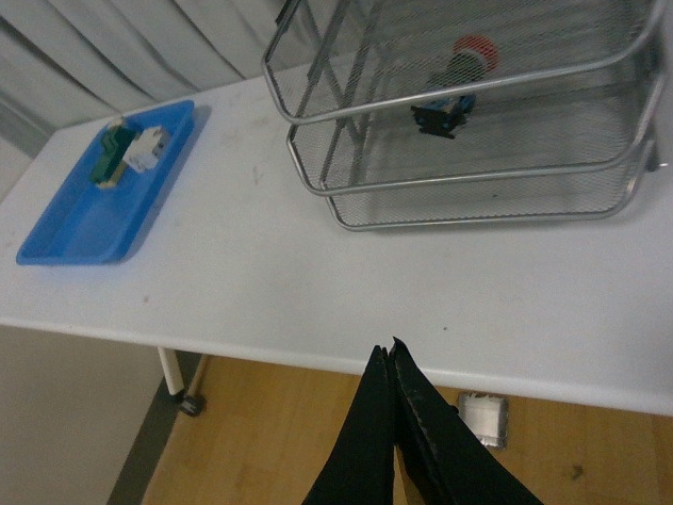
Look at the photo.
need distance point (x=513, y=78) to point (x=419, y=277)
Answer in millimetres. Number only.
189
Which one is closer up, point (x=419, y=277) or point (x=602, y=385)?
point (x=602, y=385)
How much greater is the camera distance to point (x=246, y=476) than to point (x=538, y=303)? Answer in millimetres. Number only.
735
